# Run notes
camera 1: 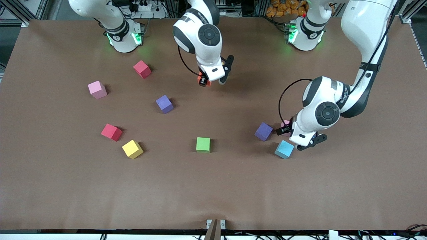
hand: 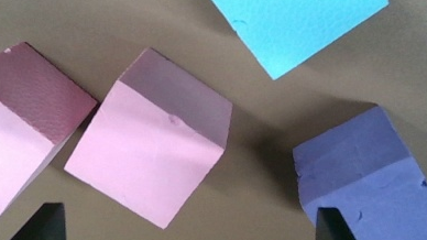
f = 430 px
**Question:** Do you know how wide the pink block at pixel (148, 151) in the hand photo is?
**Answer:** 6.1 cm

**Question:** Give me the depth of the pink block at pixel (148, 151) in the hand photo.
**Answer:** 21.0 cm

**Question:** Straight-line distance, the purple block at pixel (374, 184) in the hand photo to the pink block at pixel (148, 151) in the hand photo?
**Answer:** 11.2 cm

